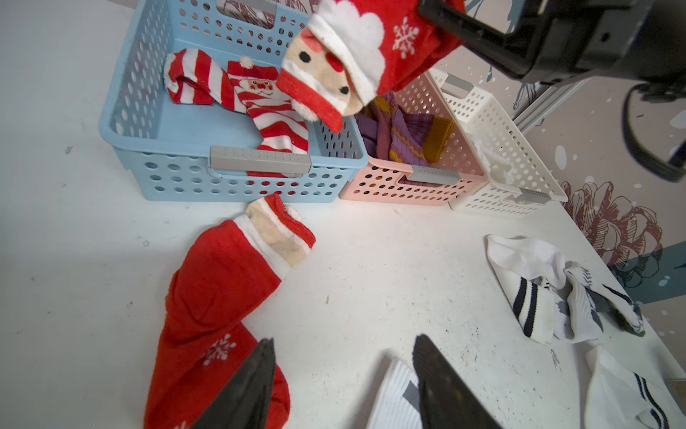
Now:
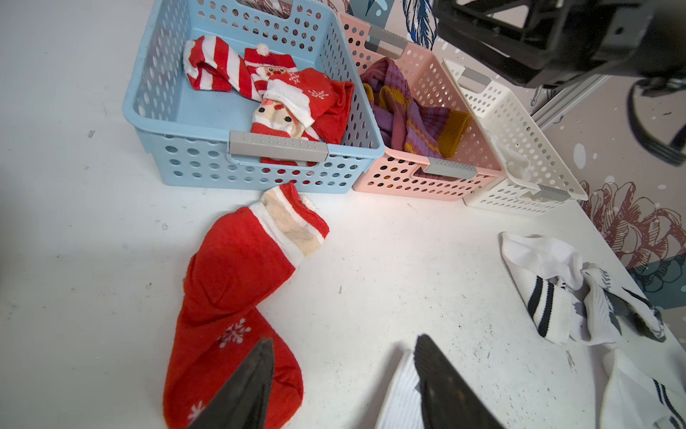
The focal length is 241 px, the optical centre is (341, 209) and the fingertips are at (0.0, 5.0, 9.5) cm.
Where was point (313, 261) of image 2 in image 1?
[300, 272]
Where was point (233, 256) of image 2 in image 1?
[217, 271]
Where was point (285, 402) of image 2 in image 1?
[272, 417]
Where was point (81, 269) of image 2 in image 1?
[58, 291]
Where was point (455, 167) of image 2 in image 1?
[438, 174]
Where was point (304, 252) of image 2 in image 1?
[290, 263]
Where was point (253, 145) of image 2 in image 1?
[234, 160]
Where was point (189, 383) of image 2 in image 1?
[172, 404]
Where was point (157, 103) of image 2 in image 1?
[136, 119]
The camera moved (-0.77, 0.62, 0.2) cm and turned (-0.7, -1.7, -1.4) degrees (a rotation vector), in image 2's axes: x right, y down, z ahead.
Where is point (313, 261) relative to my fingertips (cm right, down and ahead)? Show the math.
Match in image 1: (300, 272)
Lens distortion: small
With the camera's turn undone = (300, 272) rotated by (0.7, 1.7, 1.4) degrees = (306, 268)
Parallax in x = 306 - 313 = -7 px, too small to triangulate
Depth by eye ≈ 25.0 cm
Right of the camera ≈ -2.9 cm
Down from the camera ≈ 5.0 cm
Offset = (right, down, depth) - fingertips = (-2.9, 5.0, 25.0) - (0.0, 5.0, 9.5) = (-2.9, 0.0, 15.5) cm
Between the fingers? no
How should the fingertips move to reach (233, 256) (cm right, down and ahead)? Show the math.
Match in image 1: (217, 271)
Lens distortion: small
With the camera's turn undone = (217, 271) rotated by (0.7, 1.7, 1.4) degrees = (225, 264)
Parallax in x = 225 - 233 = -8 px, too small to triangulate
Depth by eye ≈ 20.6 cm
Right of the camera ≈ -9.2 cm
Down from the camera ≈ 3.8 cm
Offset = (right, down, depth) - fingertips = (-9.2, 3.8, 20.6) - (0.0, 5.0, 9.5) = (-9.2, -1.2, 11.1) cm
Between the fingers? no
